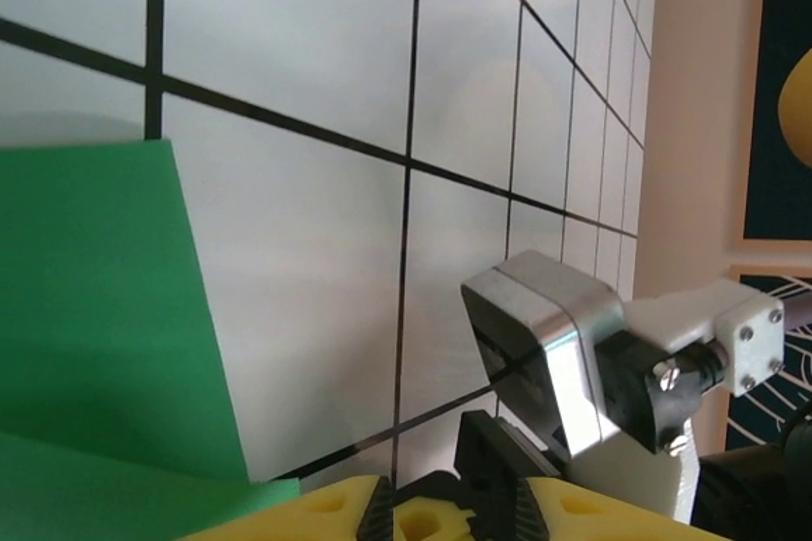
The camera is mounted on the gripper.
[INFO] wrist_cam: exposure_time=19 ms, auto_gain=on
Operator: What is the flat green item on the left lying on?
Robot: It is lying on a white surface marked with a grid of black lines.
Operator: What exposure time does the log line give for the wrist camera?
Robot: The log line gives an exposure time of 19 ms.
Operator: Align with the paper at (99, 340): left or right? Tell me briefly.
Robot: Left.
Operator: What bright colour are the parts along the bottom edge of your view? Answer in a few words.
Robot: Bright yellow
Operator: How far does the hand have to reach forward to get level with the paper at (99, 340)? In millimeters, please. Tell me briefly.
Robot: Around 25 millimeters to go.
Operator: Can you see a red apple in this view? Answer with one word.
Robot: No
